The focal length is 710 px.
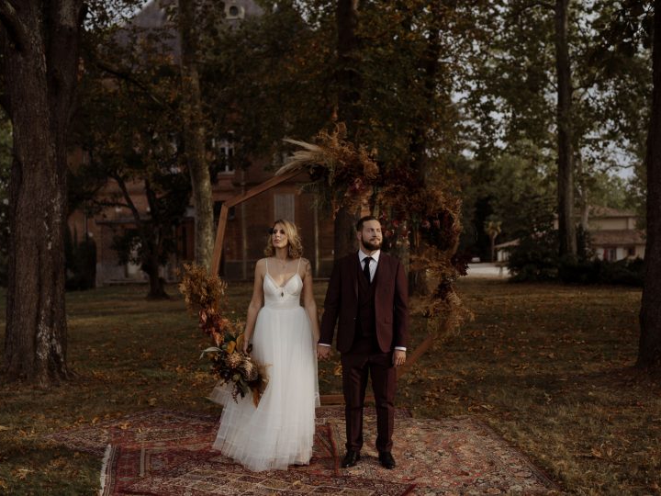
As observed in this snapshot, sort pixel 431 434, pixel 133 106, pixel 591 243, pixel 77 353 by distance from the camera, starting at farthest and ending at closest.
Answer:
1. pixel 591 243
2. pixel 133 106
3. pixel 77 353
4. pixel 431 434

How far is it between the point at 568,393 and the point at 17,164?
8750 millimetres

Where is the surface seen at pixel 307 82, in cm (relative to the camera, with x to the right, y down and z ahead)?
(-68, -481, 2051)

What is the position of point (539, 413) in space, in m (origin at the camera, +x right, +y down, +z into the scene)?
(2.57, 2.04, 8.76)

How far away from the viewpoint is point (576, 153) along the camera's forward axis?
3444 cm

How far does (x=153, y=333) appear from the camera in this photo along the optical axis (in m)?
17.7

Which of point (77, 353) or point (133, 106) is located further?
point (133, 106)

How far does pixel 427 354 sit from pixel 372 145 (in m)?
6.80

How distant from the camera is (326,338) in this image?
702 centimetres

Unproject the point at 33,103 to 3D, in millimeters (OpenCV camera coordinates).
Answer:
(-4466, -2174, 10523)

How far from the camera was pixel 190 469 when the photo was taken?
6755 millimetres

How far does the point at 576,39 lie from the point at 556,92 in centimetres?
306

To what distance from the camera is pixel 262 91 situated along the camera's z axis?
24342 millimetres

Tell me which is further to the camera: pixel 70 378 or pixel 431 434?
pixel 70 378

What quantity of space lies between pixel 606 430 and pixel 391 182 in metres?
3.71

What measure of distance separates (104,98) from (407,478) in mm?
15664

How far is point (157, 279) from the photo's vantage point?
92.7 ft

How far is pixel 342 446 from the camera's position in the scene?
7.53 meters

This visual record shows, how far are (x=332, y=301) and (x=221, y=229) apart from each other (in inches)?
95.5

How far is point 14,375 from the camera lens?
10663mm

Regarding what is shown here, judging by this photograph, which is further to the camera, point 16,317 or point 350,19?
point 350,19

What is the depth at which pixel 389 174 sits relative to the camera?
8.65m

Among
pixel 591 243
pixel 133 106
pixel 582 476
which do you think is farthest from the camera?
pixel 591 243
